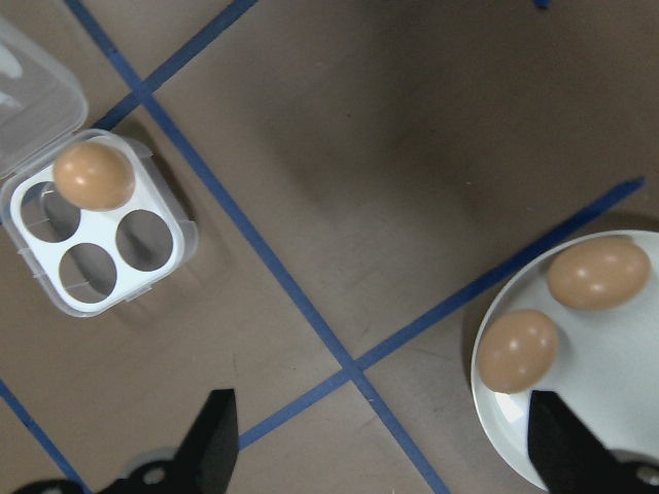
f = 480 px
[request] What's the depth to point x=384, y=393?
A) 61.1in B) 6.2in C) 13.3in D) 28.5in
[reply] C
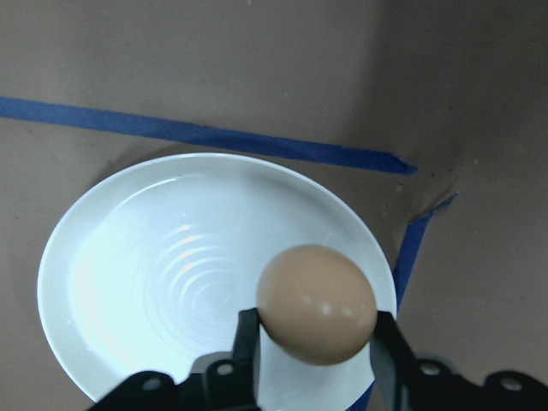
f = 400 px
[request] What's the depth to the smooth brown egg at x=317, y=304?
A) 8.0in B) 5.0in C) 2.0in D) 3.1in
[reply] B
